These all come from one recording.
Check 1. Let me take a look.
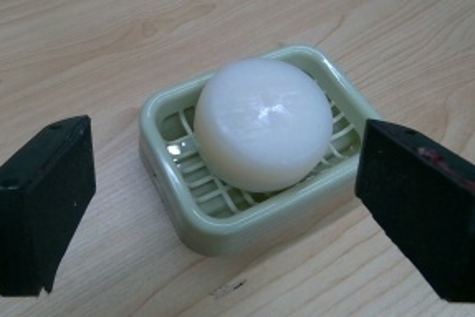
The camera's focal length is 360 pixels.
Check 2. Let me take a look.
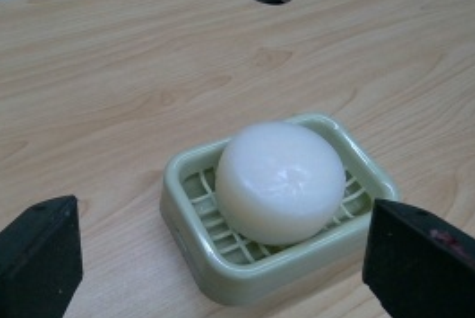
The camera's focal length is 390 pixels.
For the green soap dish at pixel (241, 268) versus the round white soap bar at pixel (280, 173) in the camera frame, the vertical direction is down.
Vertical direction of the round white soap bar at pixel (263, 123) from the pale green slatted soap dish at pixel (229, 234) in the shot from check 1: up
